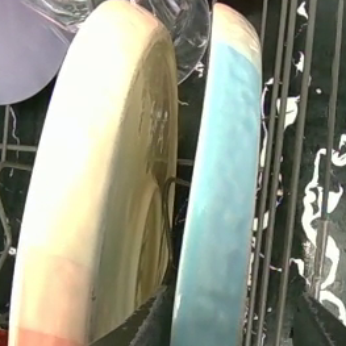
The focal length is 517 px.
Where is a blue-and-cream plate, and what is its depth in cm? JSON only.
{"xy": [211, 248], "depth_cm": 11.3}
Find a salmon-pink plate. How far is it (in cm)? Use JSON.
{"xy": [97, 180], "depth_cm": 12.2}
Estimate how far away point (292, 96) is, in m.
0.32
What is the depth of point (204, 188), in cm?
11.4
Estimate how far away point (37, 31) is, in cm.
26.6
